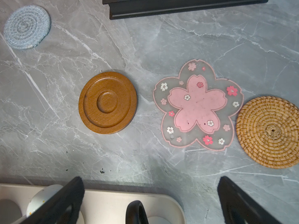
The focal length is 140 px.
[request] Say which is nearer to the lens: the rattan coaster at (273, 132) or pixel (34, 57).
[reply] Closer: the rattan coaster at (273, 132)
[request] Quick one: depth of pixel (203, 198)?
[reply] 223 mm.
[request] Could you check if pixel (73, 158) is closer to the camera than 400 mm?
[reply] Yes.
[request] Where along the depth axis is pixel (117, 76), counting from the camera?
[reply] I'd say 256 mm.
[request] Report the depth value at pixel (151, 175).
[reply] Its depth is about 236 mm.
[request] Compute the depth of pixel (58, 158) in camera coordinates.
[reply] It's 257 mm away.
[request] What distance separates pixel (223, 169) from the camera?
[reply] It's about 225 mm away.
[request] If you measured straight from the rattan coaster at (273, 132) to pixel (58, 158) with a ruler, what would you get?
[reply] I get 369 mm.
